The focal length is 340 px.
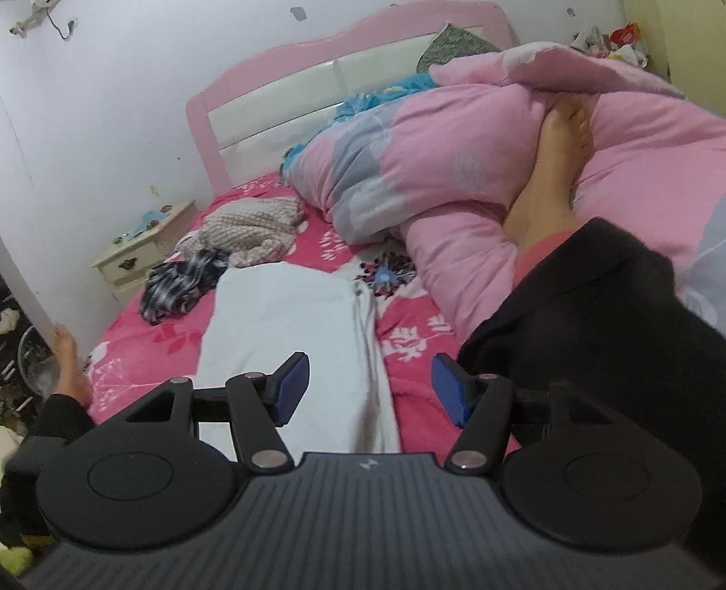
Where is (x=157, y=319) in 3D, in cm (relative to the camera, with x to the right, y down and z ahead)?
(-47.4, 6.9, 65.2)

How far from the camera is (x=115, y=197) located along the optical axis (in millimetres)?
1476

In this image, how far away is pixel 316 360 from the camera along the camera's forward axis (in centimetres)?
40.6

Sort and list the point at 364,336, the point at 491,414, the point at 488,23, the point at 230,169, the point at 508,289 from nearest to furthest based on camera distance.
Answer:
the point at 491,414 → the point at 508,289 → the point at 364,336 → the point at 488,23 → the point at 230,169

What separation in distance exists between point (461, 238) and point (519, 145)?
0.128m

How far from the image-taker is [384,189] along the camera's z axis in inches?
16.57

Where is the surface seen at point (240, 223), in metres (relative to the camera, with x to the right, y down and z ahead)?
(-0.300, -0.151, 0.740)

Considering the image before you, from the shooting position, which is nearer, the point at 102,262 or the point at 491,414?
the point at 491,414

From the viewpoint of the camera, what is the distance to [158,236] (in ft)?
4.108

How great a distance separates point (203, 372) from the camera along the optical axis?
1.547ft

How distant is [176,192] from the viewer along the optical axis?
1.494 meters

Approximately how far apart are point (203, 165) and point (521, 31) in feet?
5.238

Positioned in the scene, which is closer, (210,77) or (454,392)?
(454,392)

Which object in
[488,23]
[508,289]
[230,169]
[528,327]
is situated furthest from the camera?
[230,169]

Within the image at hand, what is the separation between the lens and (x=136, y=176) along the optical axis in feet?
4.705

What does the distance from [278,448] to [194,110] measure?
169.1cm

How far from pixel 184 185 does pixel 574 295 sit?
175.1 centimetres

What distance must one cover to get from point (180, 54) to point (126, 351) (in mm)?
1382

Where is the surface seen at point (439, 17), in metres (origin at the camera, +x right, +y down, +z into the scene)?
(0.280, -1.093, 1.026)

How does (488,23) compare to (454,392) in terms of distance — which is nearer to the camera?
(454,392)

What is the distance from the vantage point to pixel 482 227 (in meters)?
0.370

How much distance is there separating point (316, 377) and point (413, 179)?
0.259 m

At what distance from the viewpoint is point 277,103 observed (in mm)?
1244
